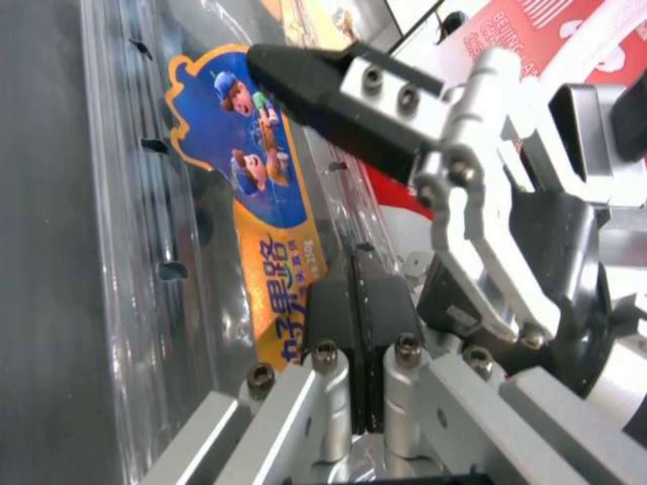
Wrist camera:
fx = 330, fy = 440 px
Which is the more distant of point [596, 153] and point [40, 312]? Point [596, 153]
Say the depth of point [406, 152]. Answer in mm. 77 mm
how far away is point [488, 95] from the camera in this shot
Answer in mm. 69 mm
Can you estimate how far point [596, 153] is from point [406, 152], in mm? 98 mm
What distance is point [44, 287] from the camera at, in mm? 95 mm
